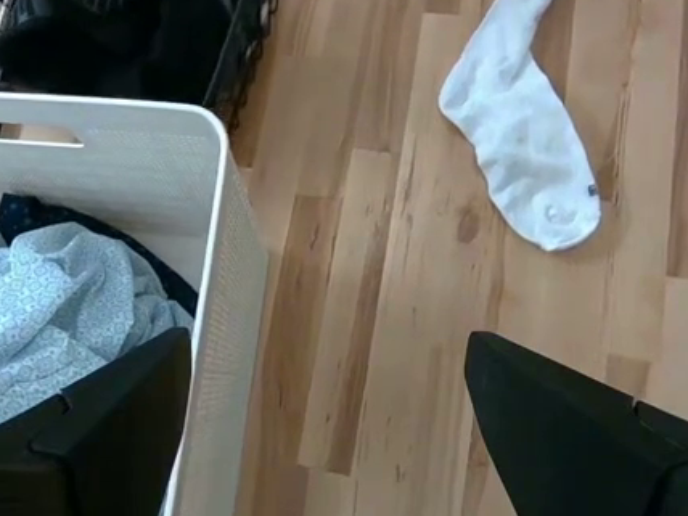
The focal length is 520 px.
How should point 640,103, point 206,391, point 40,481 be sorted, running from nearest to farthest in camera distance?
point 40,481, point 206,391, point 640,103

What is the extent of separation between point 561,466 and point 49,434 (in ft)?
0.234

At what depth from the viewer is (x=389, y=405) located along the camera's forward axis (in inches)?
17.12

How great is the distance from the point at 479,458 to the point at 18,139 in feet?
1.371

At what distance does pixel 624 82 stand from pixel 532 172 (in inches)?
4.91

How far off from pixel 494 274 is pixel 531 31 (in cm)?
22.6

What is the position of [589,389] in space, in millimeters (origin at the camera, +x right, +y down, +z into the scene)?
(36, 20, 82)

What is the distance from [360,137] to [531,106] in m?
0.147

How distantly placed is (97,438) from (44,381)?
246 millimetres

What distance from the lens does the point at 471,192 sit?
475 millimetres

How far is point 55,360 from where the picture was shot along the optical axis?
0.880 ft

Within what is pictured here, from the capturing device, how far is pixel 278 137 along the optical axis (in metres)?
0.494

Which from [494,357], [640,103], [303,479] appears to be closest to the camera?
[494,357]

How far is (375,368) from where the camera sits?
0.442 m

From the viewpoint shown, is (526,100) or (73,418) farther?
(526,100)

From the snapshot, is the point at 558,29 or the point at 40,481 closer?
the point at 40,481

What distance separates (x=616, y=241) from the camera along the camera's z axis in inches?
18.13

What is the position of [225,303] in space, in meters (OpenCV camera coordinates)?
(-0.067, 0.025, 0.285)

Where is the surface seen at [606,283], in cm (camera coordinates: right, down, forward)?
(21.3, 2.2, 45.3)

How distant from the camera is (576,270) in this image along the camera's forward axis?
456 millimetres

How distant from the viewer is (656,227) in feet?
1.517

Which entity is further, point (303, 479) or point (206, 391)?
point (303, 479)

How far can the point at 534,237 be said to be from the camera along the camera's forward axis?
0.454m
